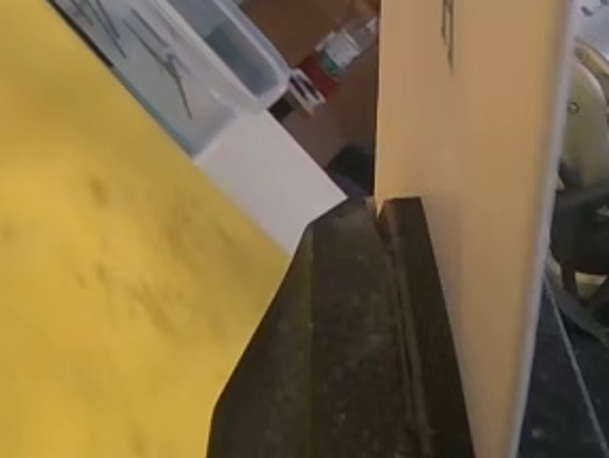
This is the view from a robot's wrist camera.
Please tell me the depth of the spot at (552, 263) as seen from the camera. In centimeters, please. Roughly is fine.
It's about 40 cm away.
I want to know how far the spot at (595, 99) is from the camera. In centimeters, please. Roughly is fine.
Roughly 35 cm.
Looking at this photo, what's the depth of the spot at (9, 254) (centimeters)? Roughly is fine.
That's 27 cm.
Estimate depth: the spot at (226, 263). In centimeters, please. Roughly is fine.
About 39 cm.
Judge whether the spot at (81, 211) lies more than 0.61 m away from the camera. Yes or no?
no
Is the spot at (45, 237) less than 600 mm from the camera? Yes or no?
yes
